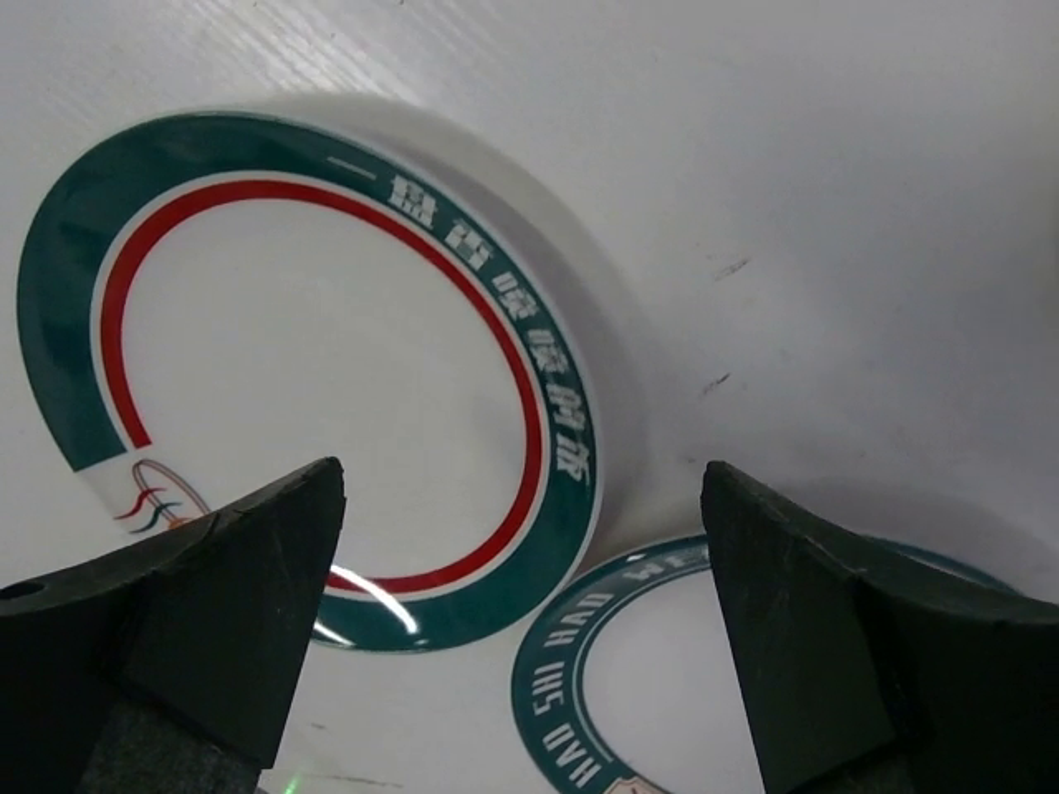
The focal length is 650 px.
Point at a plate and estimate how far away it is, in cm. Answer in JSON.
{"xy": [258, 293], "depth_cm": 20.4}
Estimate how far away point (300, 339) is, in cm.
21.0
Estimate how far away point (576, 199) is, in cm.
17.4
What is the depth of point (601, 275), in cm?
18.3
